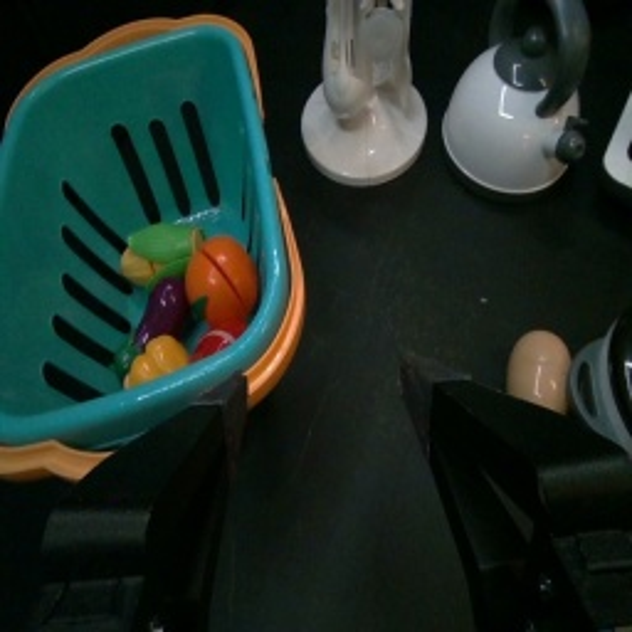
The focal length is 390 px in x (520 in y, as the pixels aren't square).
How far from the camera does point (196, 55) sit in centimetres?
33.1

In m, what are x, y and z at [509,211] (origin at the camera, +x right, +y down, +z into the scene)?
(0.188, -0.079, 0.376)

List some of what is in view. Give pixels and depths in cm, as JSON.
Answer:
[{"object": "teal basket", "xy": [87, 151], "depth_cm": 34.3}]

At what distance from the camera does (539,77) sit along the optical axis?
343 millimetres

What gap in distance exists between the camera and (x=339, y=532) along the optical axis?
0.941ft

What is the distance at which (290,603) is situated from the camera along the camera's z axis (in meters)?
0.27

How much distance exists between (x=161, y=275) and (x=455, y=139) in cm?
30.5

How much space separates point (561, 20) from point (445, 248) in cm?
15.8

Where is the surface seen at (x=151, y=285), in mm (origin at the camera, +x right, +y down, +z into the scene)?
(-154, -24, 360)

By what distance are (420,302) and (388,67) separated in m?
0.18

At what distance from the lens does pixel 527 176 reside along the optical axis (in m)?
0.36

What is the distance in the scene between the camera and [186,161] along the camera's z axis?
0.39 metres

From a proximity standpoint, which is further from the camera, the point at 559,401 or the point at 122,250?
the point at 122,250

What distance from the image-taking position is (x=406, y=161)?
1.336 feet

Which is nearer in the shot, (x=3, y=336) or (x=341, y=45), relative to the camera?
(x=3, y=336)

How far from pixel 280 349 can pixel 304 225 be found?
21.1cm

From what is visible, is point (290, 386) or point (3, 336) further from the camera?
point (290, 386)

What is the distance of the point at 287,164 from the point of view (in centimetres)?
43.7
